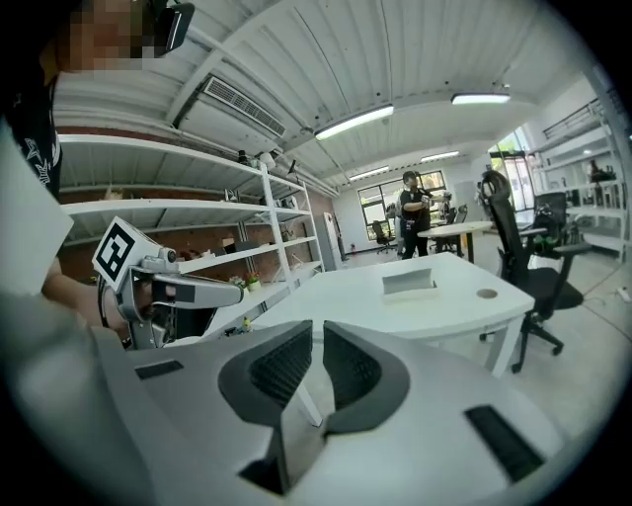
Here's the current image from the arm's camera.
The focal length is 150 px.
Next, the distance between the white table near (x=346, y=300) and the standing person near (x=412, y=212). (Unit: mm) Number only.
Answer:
2066
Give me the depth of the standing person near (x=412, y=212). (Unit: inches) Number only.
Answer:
76.8
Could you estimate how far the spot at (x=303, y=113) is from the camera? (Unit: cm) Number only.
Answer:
181.9
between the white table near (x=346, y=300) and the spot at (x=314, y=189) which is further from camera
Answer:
spot at (x=314, y=189)
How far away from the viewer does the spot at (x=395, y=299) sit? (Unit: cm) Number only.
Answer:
42.1
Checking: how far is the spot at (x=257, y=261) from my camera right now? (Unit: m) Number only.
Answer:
2.159
